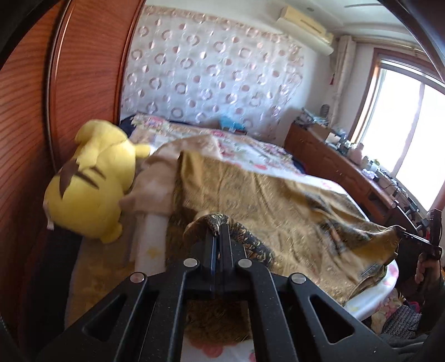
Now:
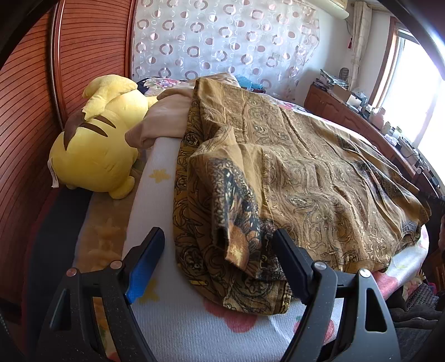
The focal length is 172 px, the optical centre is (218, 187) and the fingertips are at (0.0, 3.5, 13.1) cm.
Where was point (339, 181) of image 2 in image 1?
[298, 244]
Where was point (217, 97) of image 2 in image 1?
[197, 175]
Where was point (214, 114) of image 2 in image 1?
[193, 198]
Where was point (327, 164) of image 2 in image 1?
[290, 230]
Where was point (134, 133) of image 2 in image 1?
[127, 202]
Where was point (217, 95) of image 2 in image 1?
[198, 173]
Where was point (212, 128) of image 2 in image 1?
[191, 211]
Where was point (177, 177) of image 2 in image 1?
[167, 257]
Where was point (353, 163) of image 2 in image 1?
[316, 224]
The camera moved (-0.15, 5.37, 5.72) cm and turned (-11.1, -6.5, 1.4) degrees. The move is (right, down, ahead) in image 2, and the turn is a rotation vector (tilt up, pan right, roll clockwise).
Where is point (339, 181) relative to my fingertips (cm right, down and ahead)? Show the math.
Match in image 1: (298, 244)
Lens distortion: too large to triangulate
Depth by eye ≈ 17.6 cm
Right of the camera ≈ 15.2 cm
Down from the camera ≈ -0.7 cm
From the fingertips = (right, down, depth) − fingertips = (15.2, -0.7, 17.6) − (0.0, 3.5, 13.1) = (15.2, -4.2, 4.5) cm
Would the fingertips close on that exact spot? no
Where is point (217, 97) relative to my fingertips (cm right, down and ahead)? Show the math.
Match in image 1: (197, 175)
Lens distortion: too large to triangulate
Depth by eye ≈ 22.1 cm
Right of the camera ≈ -0.1 cm
Down from the camera ≈ -12.8 cm
From the fingertips = (right, down, depth) − fingertips = (-0.1, -12.8, 22.1) − (0.0, 3.5, 13.1) = (-0.1, -16.3, 9.0) cm
Would the fingertips close on that exact spot? no
